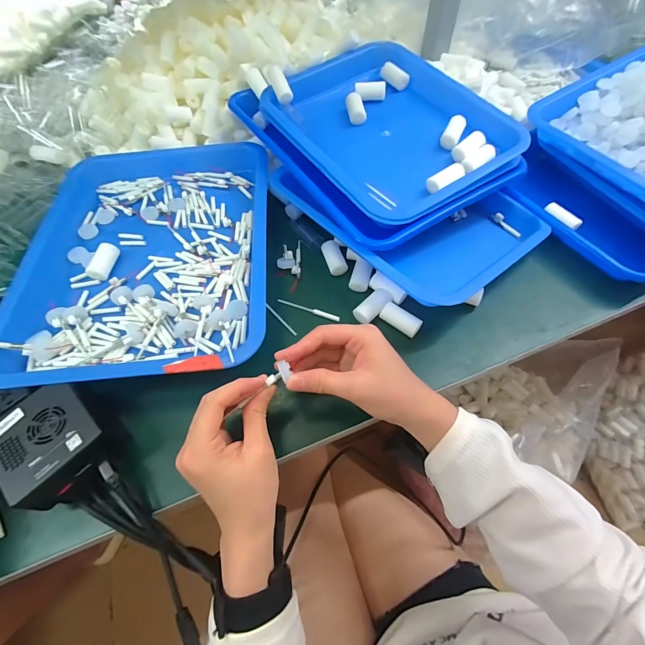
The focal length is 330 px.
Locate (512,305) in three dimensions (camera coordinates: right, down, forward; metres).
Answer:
(0.203, -0.018, 0.352)

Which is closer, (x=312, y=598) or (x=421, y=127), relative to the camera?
(x=312, y=598)

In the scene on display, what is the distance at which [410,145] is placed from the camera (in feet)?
1.331

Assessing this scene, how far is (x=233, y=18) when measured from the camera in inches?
18.82

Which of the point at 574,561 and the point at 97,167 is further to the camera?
the point at 97,167

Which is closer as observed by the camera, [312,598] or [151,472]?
[151,472]

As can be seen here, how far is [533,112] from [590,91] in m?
0.082

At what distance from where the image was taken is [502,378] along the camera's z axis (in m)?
0.655

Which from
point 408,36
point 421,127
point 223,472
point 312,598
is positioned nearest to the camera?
point 223,472

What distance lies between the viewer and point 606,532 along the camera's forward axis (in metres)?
0.243

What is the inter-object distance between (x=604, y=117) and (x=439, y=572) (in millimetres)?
590

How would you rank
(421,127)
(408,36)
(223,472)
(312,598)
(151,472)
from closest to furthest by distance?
(223,472)
(151,472)
(312,598)
(421,127)
(408,36)

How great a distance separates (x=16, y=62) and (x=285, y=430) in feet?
2.762

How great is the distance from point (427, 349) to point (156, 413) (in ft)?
0.923

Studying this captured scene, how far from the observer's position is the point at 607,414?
2.709ft

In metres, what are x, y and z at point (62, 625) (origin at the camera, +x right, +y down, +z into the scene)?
(-0.596, 0.693, 0.755)

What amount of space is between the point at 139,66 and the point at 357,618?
2.567 feet

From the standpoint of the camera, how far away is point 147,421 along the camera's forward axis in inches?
12.25

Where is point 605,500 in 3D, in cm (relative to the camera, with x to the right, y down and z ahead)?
(74.5, 46.9, 86.8)

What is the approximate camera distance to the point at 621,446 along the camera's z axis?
0.801 meters

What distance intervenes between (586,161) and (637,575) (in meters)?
0.423

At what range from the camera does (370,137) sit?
0.419 meters

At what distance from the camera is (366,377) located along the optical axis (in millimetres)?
258
